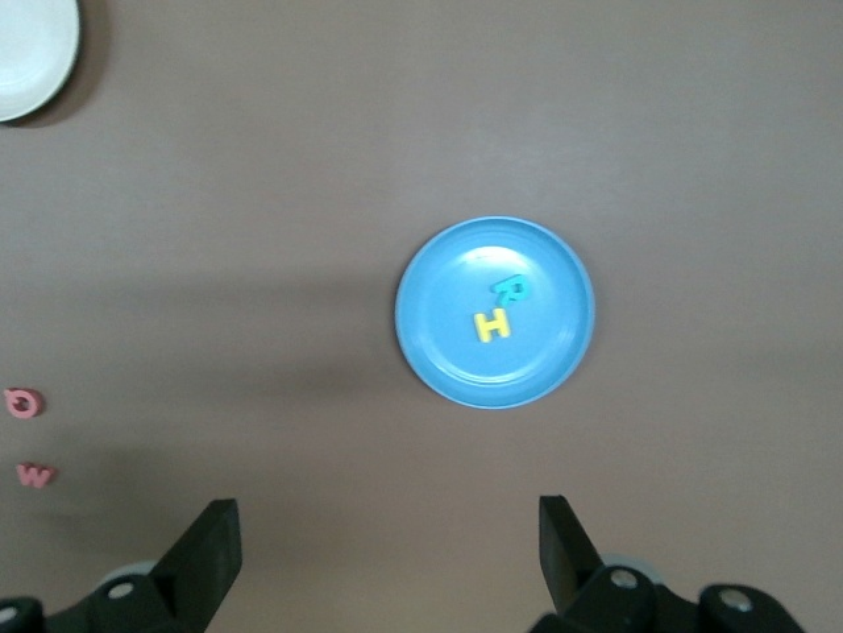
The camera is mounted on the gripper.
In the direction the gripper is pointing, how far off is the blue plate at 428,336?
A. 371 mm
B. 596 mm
A
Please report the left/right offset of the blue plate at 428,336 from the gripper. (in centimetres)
Right by 1.9 cm
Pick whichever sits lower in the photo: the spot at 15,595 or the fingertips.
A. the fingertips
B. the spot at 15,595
B
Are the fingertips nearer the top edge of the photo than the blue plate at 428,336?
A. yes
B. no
B
